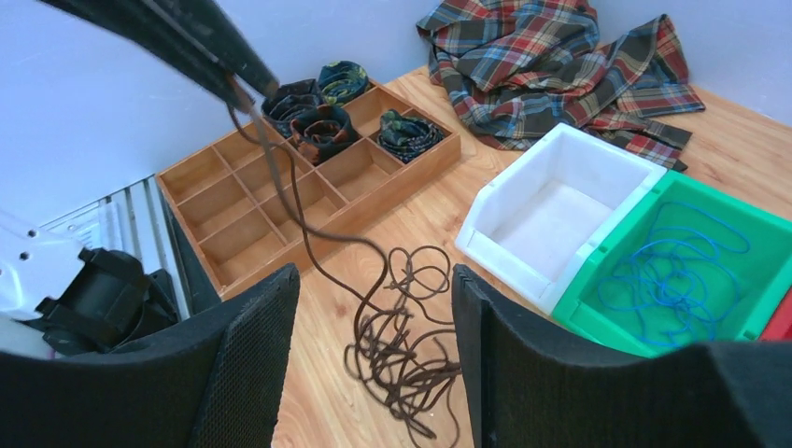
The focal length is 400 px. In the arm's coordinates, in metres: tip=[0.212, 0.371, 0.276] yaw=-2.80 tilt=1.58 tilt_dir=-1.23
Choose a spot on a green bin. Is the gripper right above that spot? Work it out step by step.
Green bin: at (710, 201)
Going straight down, the gripper lands at: (428, 439)
Error right in the picture ~ 0.275 m
Error up in the picture ~ 0.171 m
Picture right, in the arm's axes = (cos(yaw), sin(yaw)) = (cos(-2.80), sin(-2.80)) = (-0.942, -0.335)
Picture up, in the arm's axes = (-sin(yaw), cos(yaw)) = (0.335, -0.942)
Move = error right * picture right + error up * picture up = 0.275 * (-0.942, -0.335) + 0.171 * (0.335, -0.942) = (-0.202, -0.253) m
Target = tip + move = (0.212, 0.371) + (-0.202, -0.253) = (0.010, 0.118) m
Distance to move = sqrt((-0.202)**2 + (-0.253)**2) = 0.324 m
Lined up (within 0.02 m)? 0.324 >= 0.02, so no
